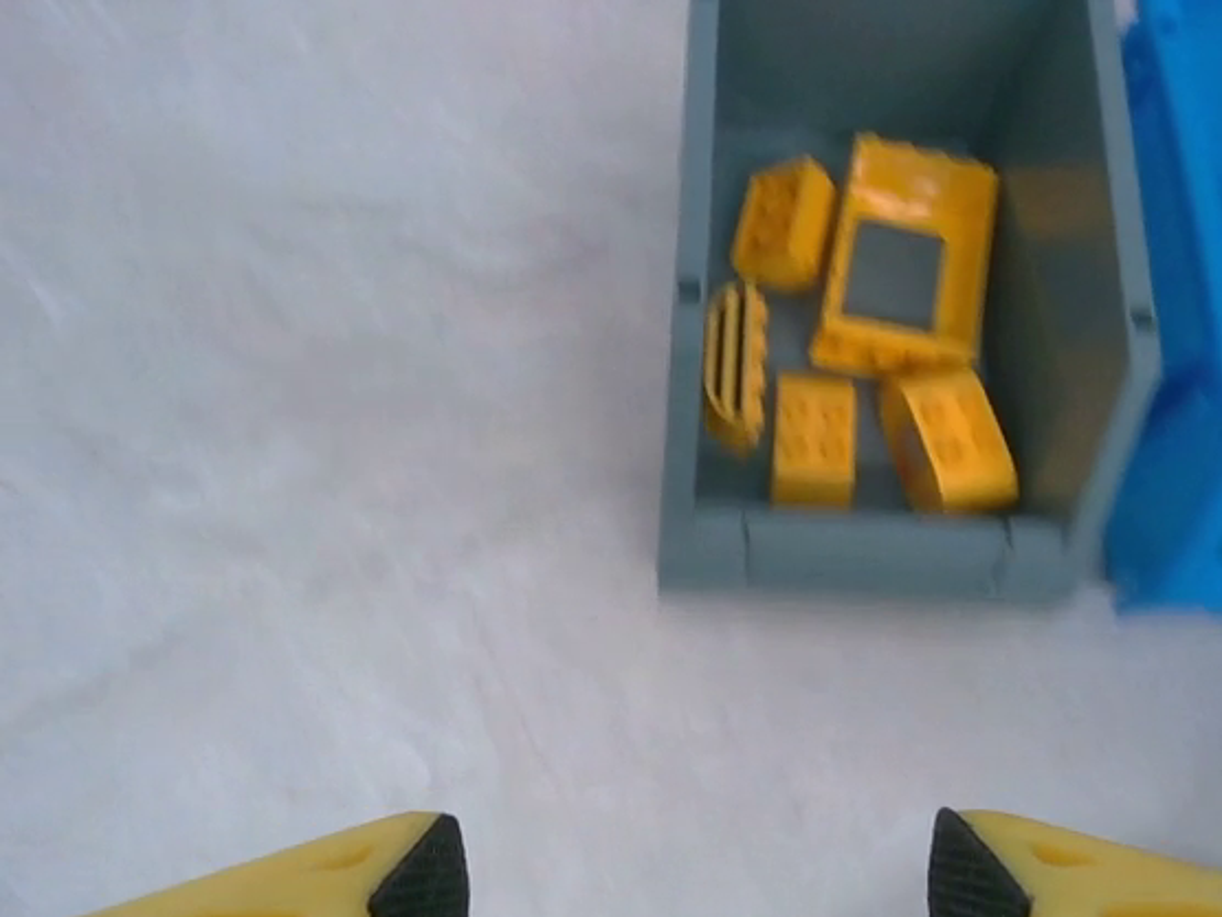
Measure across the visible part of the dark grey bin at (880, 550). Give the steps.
True size ≈ 15.1 cm
Edges: (674, 287), (1155, 306)
Size in the image = sqrt((1155 - 674)^2 + (306 - 287)^2) = 481 px
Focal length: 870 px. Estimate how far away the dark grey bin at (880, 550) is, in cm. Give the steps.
Distance = focal length * true size / size in the image = 870 * 15.1 / 481 = 27.3 cm
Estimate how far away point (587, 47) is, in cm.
43.4
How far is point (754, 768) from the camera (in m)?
0.336
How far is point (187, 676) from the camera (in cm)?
33.7
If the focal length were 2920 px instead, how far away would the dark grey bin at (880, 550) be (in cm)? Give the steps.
Distance = focal length * true size / size in the image = 2920 * 15.1 / 481 = 91.7 cm
